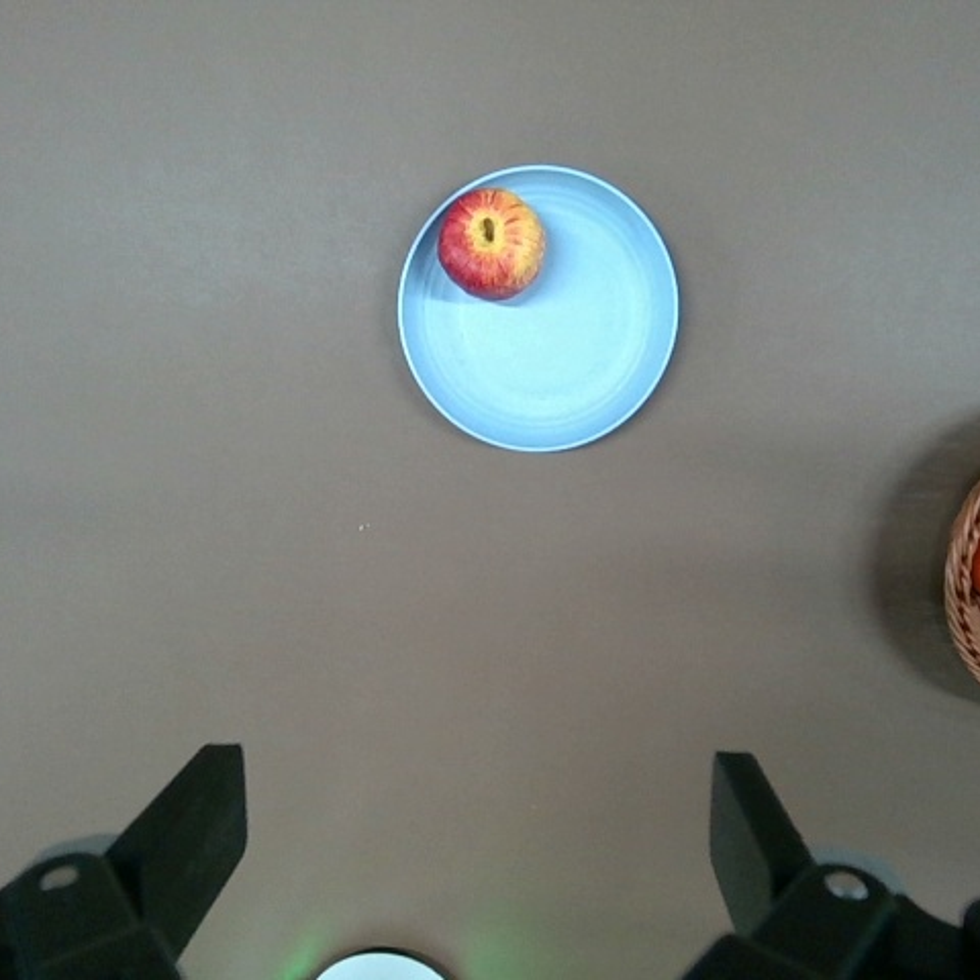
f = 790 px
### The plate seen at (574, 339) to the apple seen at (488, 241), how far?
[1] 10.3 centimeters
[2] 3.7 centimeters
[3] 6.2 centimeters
1

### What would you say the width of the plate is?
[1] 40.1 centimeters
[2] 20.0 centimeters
2

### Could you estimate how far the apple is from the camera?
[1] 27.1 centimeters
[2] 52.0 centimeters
2

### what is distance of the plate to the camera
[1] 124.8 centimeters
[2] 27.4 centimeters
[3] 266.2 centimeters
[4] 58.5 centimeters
4

